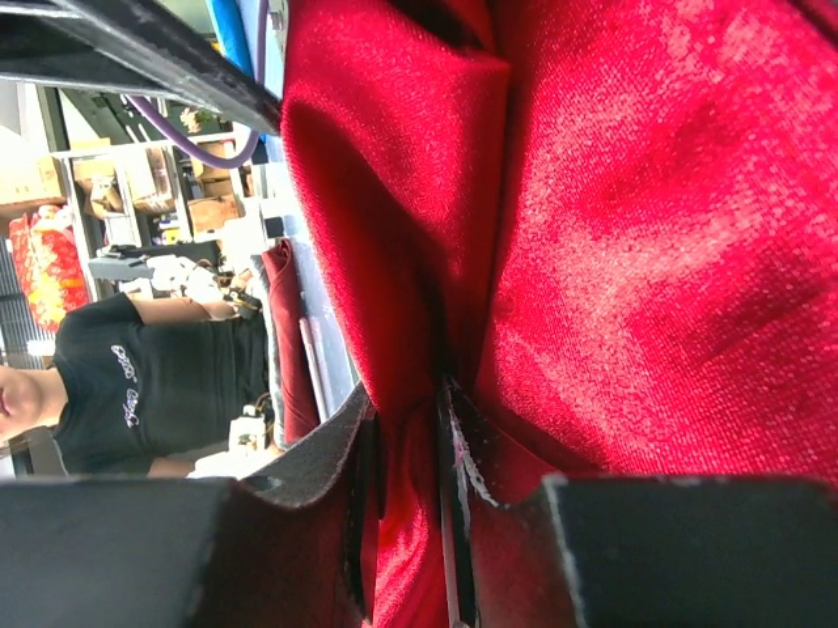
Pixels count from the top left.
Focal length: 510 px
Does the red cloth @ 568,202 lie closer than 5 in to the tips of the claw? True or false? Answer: true
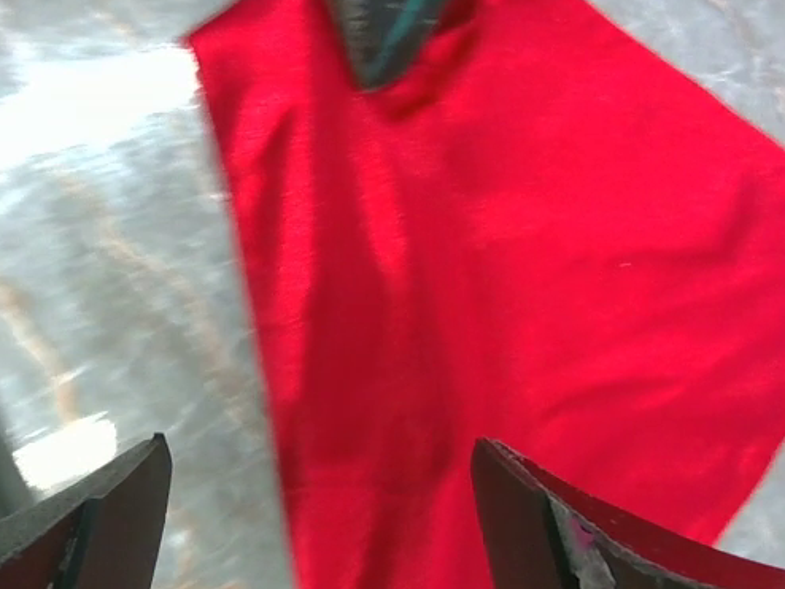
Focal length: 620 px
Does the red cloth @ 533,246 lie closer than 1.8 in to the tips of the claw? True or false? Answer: false
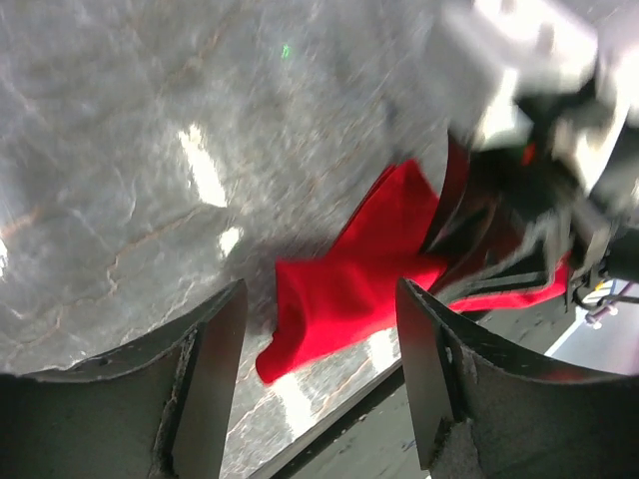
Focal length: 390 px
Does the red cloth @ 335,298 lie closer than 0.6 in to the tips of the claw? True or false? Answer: false
